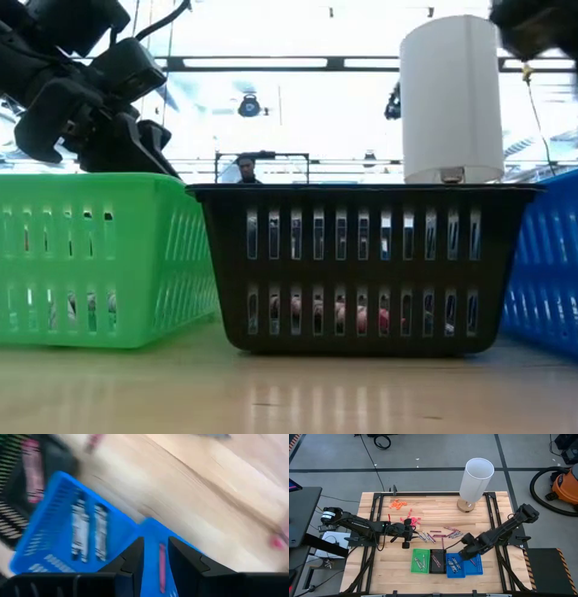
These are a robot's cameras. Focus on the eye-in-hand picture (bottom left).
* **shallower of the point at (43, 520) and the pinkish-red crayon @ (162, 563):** the point at (43, 520)
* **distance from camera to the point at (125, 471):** 8 inches
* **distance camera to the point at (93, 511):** 9 inches
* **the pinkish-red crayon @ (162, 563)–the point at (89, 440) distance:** 8 inches
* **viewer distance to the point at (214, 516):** 8 inches
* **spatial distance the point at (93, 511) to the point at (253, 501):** 9 inches
